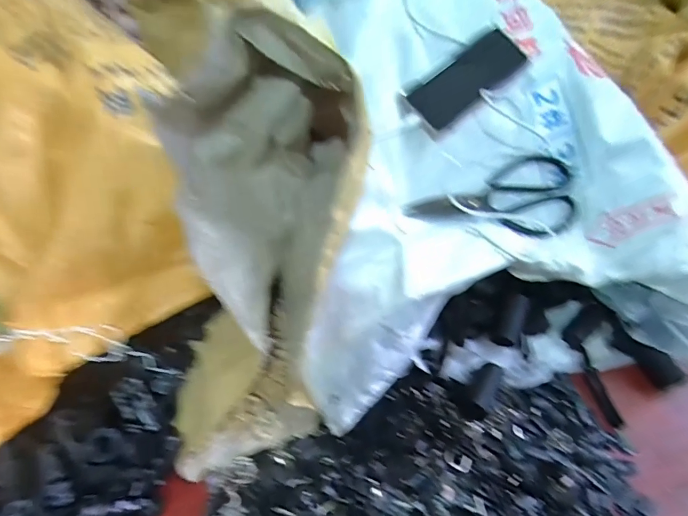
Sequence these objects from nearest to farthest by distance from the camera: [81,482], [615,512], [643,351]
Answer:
[81,482]
[615,512]
[643,351]

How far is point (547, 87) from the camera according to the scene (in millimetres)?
526

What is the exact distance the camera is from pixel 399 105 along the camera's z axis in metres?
0.503

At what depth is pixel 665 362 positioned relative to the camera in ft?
1.520

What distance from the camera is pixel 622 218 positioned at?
18.53 inches

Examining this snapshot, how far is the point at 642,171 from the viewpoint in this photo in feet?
1.518

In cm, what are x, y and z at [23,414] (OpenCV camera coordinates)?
(-28.9, 14.1, 36.8)

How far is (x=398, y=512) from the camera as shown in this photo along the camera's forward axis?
14.49 inches

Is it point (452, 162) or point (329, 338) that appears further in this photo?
point (452, 162)

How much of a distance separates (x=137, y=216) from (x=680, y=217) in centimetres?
57.3

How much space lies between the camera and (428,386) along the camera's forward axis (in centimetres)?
46.2

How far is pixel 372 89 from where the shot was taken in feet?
1.642

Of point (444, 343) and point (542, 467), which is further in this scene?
point (444, 343)

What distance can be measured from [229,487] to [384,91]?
18.32 inches

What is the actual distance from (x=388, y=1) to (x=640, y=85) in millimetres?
382

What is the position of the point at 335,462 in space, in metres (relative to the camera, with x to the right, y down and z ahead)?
(-0.008, 0.197, 0.393)

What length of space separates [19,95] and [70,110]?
0.159 feet

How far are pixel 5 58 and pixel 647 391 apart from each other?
30.88 inches

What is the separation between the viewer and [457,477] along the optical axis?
0.382 m

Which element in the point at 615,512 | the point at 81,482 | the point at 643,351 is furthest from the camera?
the point at 643,351

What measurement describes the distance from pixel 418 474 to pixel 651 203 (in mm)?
387

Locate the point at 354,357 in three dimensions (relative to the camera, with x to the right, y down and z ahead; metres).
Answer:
(0.010, 0.095, 0.389)
